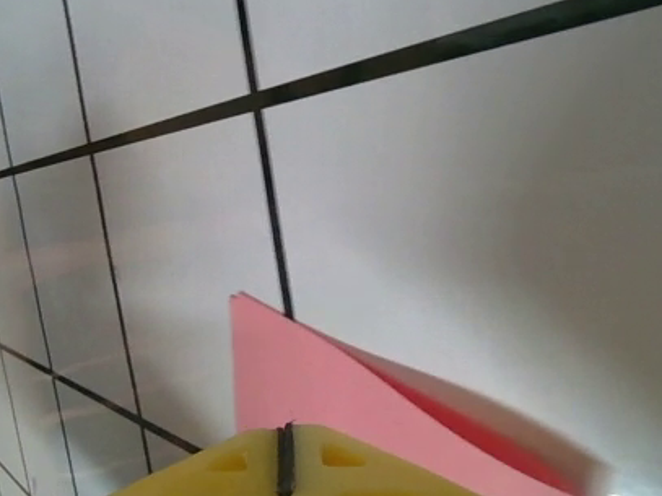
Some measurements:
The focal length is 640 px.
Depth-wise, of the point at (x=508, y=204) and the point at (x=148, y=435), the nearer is the point at (x=508, y=204).
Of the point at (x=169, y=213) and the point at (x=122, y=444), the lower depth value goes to the point at (x=169, y=213).
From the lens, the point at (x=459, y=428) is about 11.8 cm away.
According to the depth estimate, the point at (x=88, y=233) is 23.3 cm from the camera.
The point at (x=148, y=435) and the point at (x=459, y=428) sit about 14.5 cm from each other.
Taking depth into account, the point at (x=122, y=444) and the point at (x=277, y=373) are 12.5 cm apart.
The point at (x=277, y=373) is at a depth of 15.8 cm.
